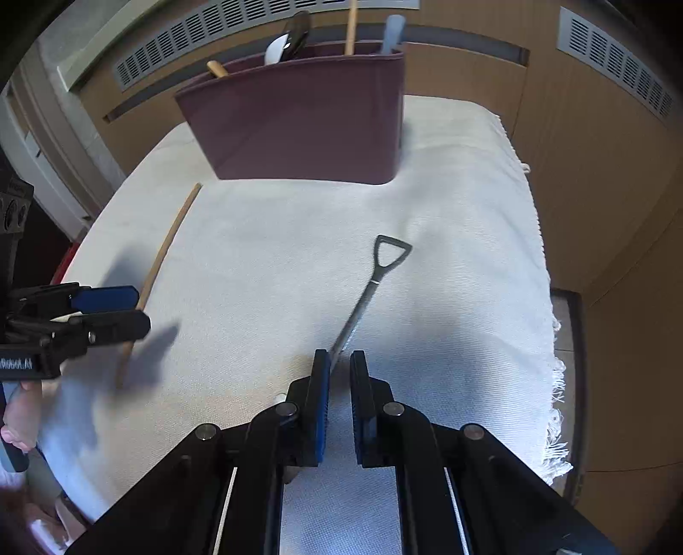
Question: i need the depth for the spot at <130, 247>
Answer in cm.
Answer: 20.4

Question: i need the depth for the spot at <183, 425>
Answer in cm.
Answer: 12.0

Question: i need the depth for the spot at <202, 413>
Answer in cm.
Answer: 12.3

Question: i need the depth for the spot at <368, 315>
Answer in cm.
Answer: 14.0

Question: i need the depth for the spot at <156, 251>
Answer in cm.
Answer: 19.2

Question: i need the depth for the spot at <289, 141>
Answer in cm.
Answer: 17.3

